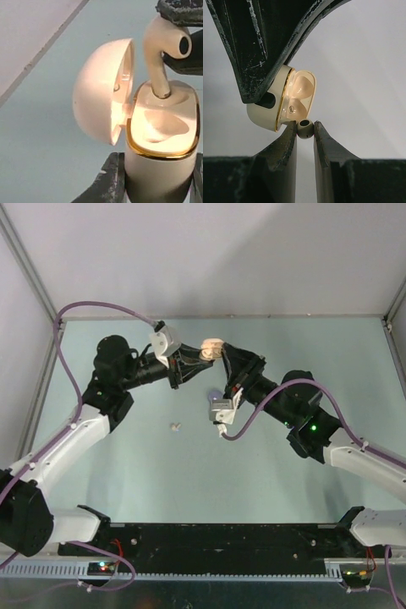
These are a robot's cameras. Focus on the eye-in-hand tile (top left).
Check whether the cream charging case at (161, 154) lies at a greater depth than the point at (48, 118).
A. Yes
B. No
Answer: B
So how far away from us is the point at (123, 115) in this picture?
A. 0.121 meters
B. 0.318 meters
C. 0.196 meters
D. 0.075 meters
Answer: A
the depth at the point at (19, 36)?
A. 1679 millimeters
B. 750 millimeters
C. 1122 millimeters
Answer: B
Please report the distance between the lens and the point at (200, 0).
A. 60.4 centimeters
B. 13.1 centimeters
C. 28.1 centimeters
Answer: B
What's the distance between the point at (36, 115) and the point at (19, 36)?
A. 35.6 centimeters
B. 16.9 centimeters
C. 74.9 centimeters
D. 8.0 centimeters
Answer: B
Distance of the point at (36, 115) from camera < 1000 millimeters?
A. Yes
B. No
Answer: A
